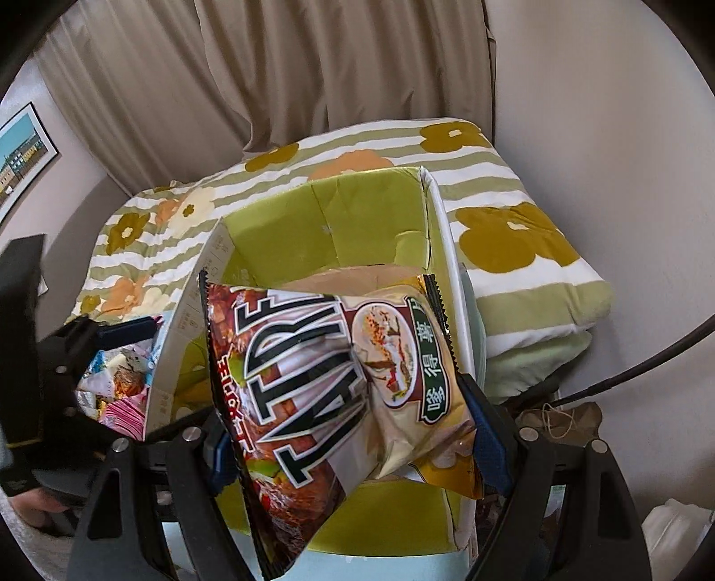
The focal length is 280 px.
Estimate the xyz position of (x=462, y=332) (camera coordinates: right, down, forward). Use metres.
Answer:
(0.058, 0.016, 0.147)

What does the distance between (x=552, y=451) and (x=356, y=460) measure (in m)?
0.07

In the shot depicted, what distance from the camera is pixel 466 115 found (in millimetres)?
983

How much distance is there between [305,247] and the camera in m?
0.34

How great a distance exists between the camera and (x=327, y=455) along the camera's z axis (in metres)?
0.08

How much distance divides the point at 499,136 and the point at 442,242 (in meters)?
1.20

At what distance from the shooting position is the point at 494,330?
415mm

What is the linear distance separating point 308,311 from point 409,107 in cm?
138.0

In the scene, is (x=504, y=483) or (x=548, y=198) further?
(x=548, y=198)

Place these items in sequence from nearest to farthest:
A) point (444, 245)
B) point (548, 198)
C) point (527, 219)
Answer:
point (444, 245) → point (527, 219) → point (548, 198)

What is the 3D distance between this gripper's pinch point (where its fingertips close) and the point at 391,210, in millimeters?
217

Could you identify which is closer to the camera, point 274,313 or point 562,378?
point 274,313

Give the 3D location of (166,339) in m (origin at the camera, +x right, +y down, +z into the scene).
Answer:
(-0.181, 0.032, 0.209)

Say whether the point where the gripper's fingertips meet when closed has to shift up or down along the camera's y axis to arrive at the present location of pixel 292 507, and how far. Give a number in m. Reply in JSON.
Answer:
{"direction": "down", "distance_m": 0.028}

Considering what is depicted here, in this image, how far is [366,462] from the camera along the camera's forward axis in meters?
0.09

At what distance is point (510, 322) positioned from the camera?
407mm

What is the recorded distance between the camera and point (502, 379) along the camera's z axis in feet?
1.61

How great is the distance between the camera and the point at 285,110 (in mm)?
992

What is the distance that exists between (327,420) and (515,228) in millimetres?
573

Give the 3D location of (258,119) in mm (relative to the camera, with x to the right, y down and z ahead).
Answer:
(-472, -867, 1002)

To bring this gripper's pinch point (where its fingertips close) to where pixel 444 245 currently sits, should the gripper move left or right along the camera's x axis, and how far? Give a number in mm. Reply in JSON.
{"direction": "right", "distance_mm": 58}

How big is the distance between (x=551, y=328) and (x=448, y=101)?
3.791 ft

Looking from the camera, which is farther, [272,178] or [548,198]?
[272,178]

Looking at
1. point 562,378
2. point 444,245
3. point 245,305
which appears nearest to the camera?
point 245,305

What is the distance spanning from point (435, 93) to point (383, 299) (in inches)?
52.47

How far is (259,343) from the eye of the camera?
8.0cm

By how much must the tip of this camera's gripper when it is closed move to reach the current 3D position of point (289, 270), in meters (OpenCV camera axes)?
(-0.094, -0.082, 0.224)
